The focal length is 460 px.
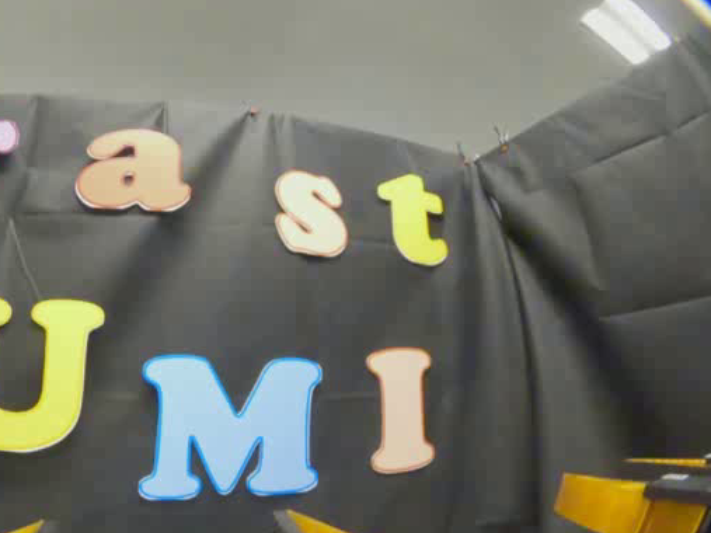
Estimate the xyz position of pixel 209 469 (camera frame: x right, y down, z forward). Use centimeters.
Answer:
(-24.3, 42.3, 71.4)

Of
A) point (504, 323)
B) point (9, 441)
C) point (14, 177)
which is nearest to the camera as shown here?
point (9, 441)

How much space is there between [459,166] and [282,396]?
102.9cm

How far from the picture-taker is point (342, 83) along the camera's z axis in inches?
93.37

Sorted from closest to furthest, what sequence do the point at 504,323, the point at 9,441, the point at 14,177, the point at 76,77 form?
the point at 9,441 < the point at 14,177 < the point at 504,323 < the point at 76,77

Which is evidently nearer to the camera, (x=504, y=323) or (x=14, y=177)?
(x=14, y=177)

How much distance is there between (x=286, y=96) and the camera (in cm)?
238.8

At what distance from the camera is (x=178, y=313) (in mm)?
813

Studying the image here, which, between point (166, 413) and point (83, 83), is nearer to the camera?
point (166, 413)

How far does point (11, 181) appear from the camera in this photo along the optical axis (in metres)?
0.75

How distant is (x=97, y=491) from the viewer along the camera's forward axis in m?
0.59

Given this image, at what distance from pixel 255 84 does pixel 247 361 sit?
200.1 centimetres

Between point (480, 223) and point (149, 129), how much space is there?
955mm

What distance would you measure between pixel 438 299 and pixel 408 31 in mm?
1740

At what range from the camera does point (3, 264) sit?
67.3 cm

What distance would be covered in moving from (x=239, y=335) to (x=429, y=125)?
229.4 centimetres

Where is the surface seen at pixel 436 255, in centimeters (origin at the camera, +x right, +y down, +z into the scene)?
(22.6, -3.6, 122.1)

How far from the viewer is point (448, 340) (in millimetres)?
1117

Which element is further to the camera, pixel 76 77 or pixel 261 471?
pixel 76 77

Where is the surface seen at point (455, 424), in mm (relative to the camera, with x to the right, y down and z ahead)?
(272, 409, 1031)

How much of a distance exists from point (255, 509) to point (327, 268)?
0.61m

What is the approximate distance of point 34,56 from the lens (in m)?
1.74

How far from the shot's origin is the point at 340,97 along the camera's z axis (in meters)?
2.44
